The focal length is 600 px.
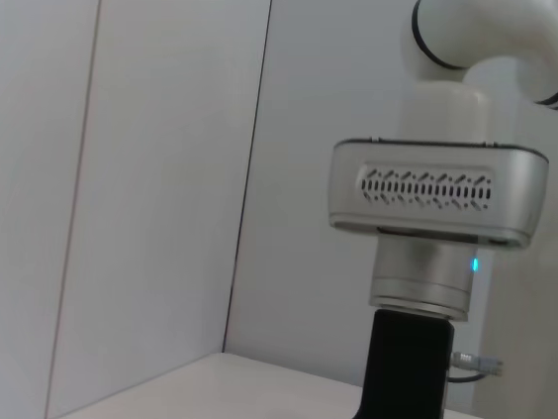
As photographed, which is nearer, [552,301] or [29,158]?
[29,158]

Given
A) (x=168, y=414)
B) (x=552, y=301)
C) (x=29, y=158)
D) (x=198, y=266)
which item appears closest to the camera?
(x=29, y=158)

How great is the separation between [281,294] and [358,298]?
0.385ft

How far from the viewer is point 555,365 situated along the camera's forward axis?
1.384 metres

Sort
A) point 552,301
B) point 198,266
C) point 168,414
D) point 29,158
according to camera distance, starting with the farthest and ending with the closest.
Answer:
1. point 552,301
2. point 198,266
3. point 168,414
4. point 29,158

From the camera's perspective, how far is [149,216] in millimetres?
713

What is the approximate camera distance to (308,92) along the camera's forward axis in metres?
0.919

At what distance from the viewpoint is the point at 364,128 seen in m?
0.893

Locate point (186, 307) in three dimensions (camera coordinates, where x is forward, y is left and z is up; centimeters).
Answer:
(82.2, 12.6, -13.4)

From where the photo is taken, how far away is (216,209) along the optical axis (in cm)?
86.2

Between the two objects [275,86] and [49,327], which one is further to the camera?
[275,86]

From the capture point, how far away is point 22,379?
0.560m

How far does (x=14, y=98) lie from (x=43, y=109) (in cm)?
3.3

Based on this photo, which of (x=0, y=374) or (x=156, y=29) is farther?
(x=156, y=29)

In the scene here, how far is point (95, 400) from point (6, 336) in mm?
167

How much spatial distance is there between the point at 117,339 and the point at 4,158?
264 millimetres

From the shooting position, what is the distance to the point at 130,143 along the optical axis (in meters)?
0.661

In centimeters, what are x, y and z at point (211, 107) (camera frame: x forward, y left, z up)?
(81.4, 9.1, 13.8)

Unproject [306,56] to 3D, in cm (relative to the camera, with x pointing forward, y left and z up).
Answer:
(92.3, -4.1, 23.3)

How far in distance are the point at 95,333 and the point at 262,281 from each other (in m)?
0.324

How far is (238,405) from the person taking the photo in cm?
72.6

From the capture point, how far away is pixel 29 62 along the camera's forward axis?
20.49 inches

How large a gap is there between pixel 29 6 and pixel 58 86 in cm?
7.3
